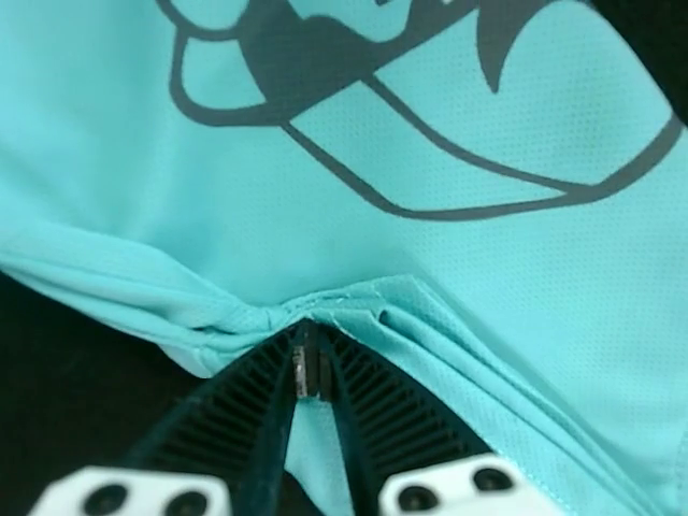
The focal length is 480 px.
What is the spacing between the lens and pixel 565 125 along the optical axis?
121 millimetres

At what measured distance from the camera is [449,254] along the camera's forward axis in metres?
0.131

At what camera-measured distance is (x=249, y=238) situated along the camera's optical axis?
0.138 m

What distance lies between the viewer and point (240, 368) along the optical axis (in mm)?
106

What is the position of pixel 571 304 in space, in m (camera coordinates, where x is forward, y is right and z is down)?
(0.131, 0.057, 0.012)

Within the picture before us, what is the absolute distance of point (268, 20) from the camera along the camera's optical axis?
0.122 m

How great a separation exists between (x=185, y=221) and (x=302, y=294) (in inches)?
1.53

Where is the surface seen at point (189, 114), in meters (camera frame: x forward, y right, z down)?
(0.131, -0.046, -0.039)

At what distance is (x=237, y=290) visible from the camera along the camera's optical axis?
141mm

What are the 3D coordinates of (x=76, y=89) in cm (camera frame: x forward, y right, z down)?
(13.0, -7.5, -4.5)

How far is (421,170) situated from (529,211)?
0.030 metres

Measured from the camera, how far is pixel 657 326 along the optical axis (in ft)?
0.422

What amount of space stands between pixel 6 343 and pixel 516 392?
0.153m

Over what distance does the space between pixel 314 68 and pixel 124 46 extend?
51 mm

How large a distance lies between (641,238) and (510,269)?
33 millimetres

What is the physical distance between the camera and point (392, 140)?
12.7 centimetres

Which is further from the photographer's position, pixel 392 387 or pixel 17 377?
pixel 17 377

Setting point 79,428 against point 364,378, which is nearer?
point 364,378

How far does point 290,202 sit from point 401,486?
0.271ft

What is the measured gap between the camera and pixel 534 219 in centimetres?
12.8
